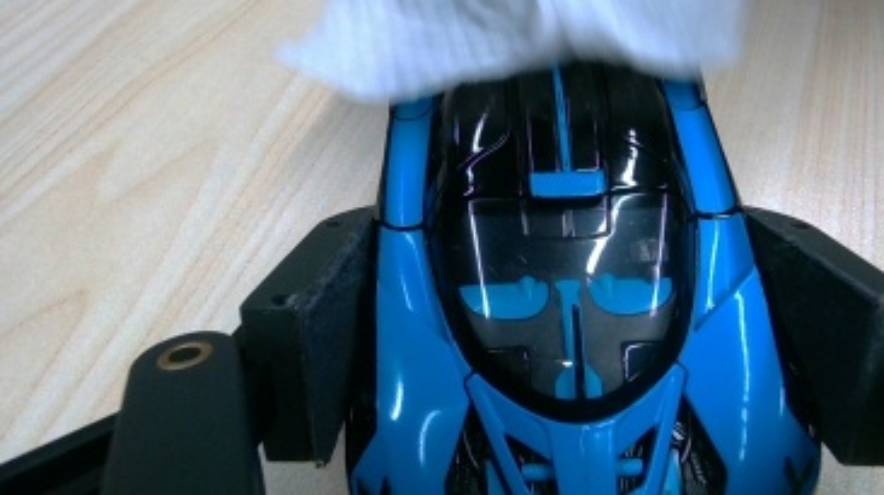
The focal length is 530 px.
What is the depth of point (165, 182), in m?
0.121
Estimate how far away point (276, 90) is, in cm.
13.4
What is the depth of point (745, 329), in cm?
7.1
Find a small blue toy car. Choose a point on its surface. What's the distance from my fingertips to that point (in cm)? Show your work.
Where the fingertips would meet: pixel (559, 235), depth ≈ 11.2 cm
Small blue toy car: pixel (578, 377), depth ≈ 6.7 cm
Forward = object depth - fingertip depth = 6.7 - 11.2 = -4.5 cm
Right of the fingertips ≈ -0.2 cm
Down from the fingertips ≈ 1.6 cm
Straight-line distance = sqrt(forward^2 + right^2 + down^2) = sqrt((-4.5)^2 + (-0.2)^2 + 1.6^2) = 4.8 cm
